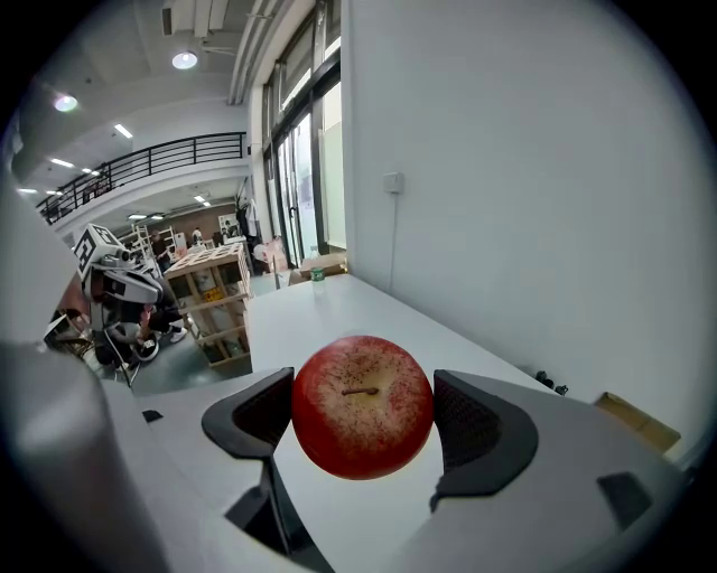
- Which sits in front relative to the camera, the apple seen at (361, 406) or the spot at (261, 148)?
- The apple seen at (361, 406).
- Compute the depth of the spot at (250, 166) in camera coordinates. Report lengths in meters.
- 2.682 m.
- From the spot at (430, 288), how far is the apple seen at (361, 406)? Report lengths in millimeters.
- 673 mm.
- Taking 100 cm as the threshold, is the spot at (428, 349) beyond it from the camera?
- No.
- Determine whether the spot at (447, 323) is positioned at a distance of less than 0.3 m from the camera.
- No.
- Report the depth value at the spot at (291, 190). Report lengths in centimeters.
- 208.0 cm.
